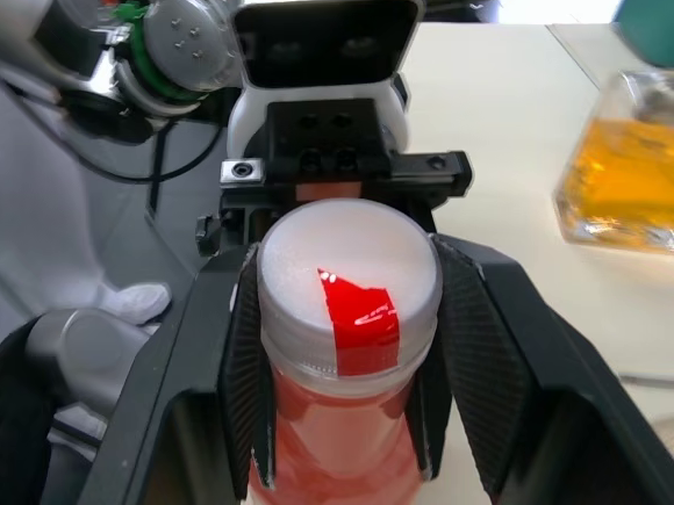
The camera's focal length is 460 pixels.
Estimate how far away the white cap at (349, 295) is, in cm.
10.1
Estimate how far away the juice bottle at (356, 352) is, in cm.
9.0
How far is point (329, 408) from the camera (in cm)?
9.4
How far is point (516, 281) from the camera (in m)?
0.07
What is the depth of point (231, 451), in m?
0.06
